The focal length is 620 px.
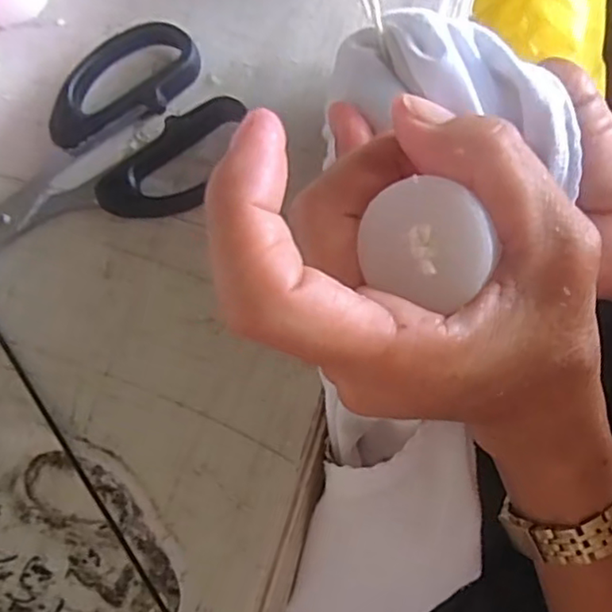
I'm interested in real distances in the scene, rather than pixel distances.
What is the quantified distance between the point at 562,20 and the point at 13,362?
366 mm

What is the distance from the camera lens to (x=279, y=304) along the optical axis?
0.126 m

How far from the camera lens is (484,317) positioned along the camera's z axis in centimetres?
14.4

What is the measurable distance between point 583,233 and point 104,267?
170mm

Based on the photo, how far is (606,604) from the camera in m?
0.203

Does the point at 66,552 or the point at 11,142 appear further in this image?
the point at 11,142

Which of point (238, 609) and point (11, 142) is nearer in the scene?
point (238, 609)

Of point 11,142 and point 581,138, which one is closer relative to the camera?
point 581,138

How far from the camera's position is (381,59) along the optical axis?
20.0cm

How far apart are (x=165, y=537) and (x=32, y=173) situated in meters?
0.146

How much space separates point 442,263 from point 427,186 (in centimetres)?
1.8

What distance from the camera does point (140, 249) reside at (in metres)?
0.245

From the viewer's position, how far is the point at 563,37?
0.396m

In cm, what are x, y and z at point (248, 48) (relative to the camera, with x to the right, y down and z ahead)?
(-1.9, -9.8, 26.9)

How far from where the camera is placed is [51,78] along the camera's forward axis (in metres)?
0.273

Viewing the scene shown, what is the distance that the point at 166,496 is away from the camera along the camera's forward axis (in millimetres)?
216

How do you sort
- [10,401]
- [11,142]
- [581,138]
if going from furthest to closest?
[11,142] > [10,401] > [581,138]

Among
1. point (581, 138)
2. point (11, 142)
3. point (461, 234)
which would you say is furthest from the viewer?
point (11, 142)

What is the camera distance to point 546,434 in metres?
0.178

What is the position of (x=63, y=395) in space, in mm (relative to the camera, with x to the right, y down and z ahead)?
(-83, 34, 231)

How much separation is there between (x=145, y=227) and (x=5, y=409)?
0.268 feet

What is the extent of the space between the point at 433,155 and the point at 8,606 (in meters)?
0.199

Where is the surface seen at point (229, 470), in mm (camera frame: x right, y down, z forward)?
(-25, 59, 217)
